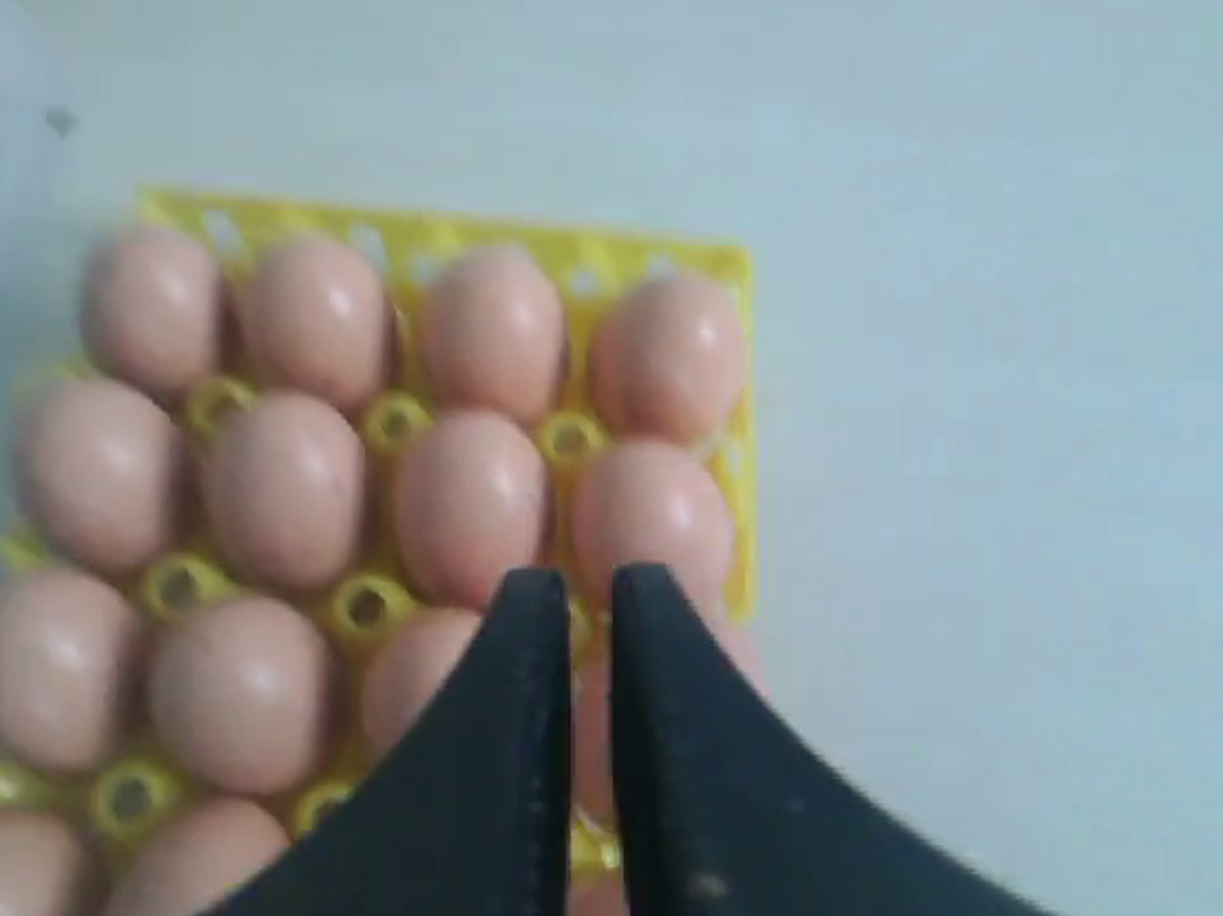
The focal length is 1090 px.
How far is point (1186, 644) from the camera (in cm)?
31.9
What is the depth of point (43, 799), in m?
0.26
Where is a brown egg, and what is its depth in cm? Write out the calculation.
Position in the image: (102, 463)
Edges: (100, 379), (100, 571)
Span in the image = 571 - 379 = 192 px
Physical span ≈ 4.7 cm
Depth = focal length * physical span / span in the image = 1090 * 4.7 / 192 = 26.7 cm
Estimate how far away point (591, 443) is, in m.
0.29
